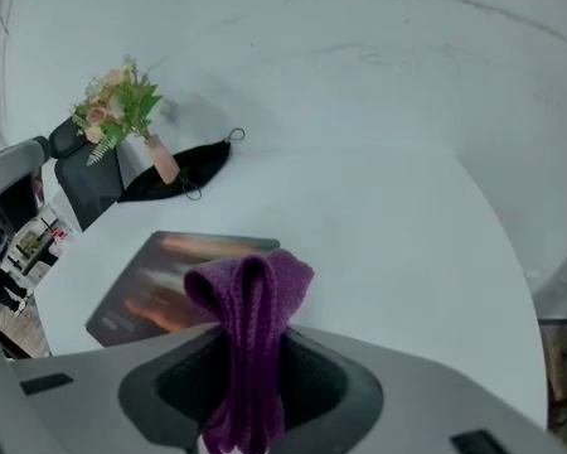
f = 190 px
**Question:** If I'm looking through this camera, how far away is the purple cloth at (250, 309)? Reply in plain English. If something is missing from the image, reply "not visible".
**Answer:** The estimated depth of the purple cloth at (250, 309) from the camera is 3.3in.

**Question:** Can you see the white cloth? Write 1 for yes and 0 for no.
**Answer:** 0

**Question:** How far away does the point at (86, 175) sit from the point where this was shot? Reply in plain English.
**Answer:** The photo places the point at (86, 175) at a depth of 23.3in.

